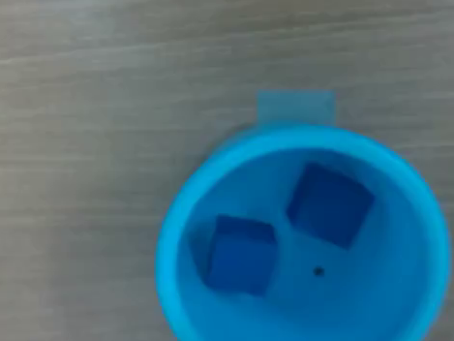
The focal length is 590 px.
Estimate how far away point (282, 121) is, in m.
0.261
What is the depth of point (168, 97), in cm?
25.9
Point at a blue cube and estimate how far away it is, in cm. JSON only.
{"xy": [330, 205], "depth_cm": 24.5}
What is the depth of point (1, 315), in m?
0.290
